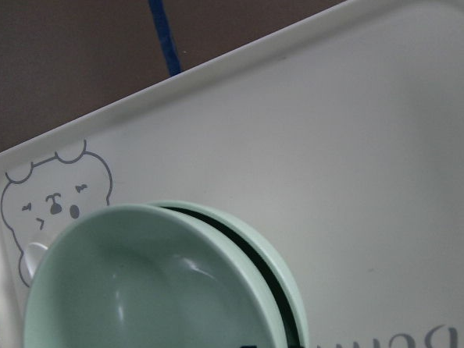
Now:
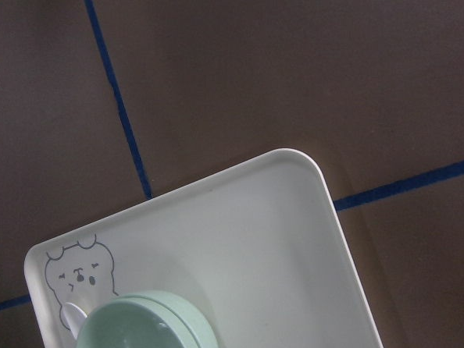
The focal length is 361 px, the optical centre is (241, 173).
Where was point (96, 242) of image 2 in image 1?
[85, 152]
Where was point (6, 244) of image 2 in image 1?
out of view
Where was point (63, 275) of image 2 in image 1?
[29, 206]
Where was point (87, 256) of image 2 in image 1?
[69, 174]
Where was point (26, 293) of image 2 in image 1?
out of view
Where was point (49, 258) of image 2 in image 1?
[9, 181]
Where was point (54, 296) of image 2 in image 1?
[12, 238]
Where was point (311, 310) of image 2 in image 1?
[453, 243]
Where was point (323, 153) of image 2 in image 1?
out of view
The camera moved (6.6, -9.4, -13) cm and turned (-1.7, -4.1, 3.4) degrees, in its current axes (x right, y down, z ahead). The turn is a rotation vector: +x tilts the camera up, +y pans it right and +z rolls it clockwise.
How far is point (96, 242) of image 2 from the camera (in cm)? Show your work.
In image 1: (85, 152)
Lens distortion: small
Corrected for the turn = (85, 152) rotated by (1.7, 4.1, -3.4) degrees = (113, 150)
Disparity in y = 150 − 242 = -92 px
Pixels from centre = 150 − 173 = -23 px
Depth = (focal length × move down − pixels from centre × move ahead) ÷ disparity = (361 × (-9.4) − (-23) × (-13)) ÷ (-92) = (-3393.4 − 299) ÷ (-92) = -3692.4 ÷ (-92) = 40.1 cm
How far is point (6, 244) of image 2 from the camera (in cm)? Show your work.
In image 1: out of view, so can't triangulate
Depth ≈ 46.5 cm
